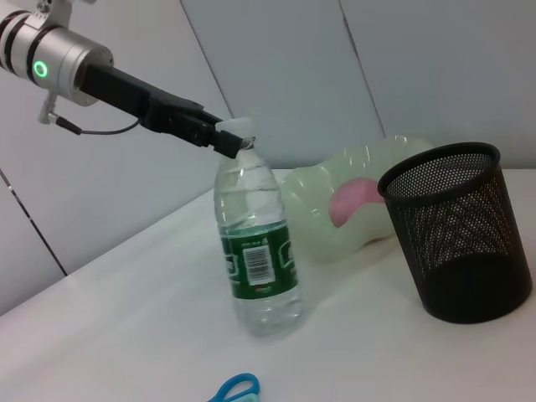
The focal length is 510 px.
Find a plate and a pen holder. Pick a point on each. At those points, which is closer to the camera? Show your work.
Plate: at (310, 210), depth ≈ 63.3 cm
Pen holder: at (461, 243), depth ≈ 33.7 cm
Compare the depths: 33.7 < 63.3
Closer: pen holder
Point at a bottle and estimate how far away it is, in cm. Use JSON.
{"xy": [258, 252], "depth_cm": 42.2}
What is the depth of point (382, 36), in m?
0.607
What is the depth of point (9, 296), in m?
0.825
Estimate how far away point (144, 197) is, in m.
0.927
